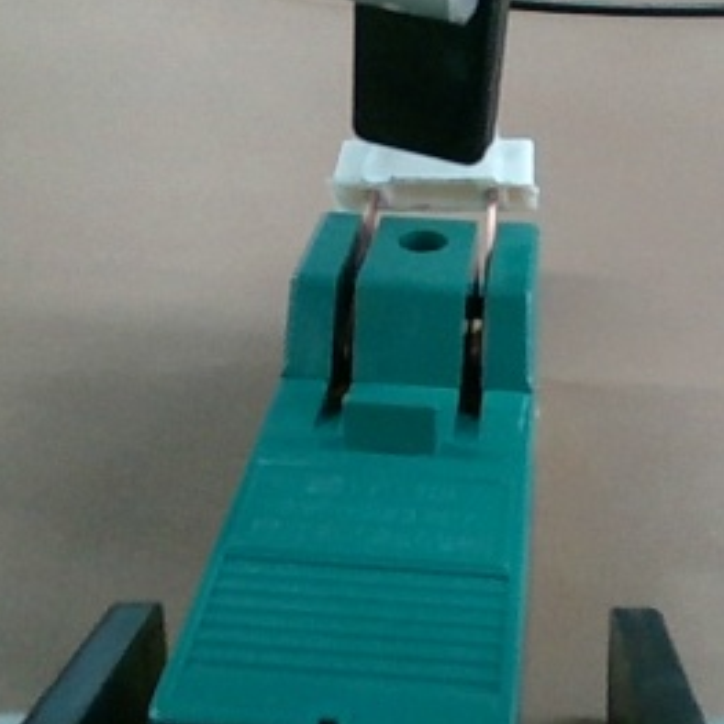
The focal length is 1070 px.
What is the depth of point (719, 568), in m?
0.188
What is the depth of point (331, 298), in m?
0.178
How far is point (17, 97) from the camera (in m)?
0.388
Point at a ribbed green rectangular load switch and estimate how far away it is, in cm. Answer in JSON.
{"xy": [339, 689], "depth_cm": 12.7}
